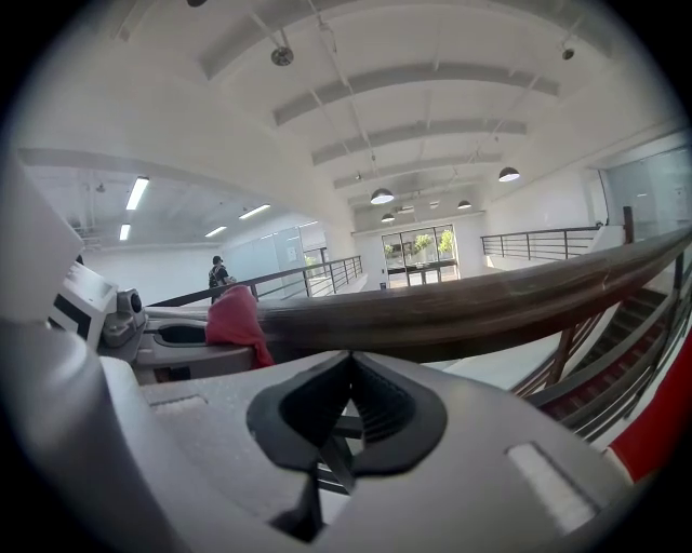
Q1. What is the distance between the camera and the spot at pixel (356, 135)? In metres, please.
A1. 3.02 m.

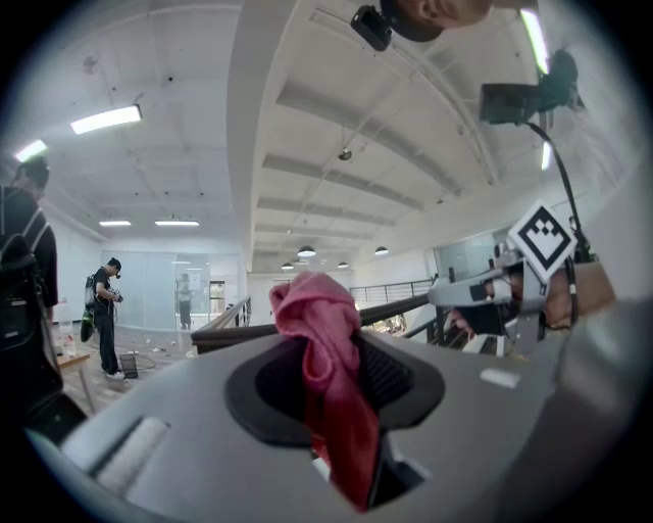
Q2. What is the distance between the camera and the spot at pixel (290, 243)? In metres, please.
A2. 6.39 m.

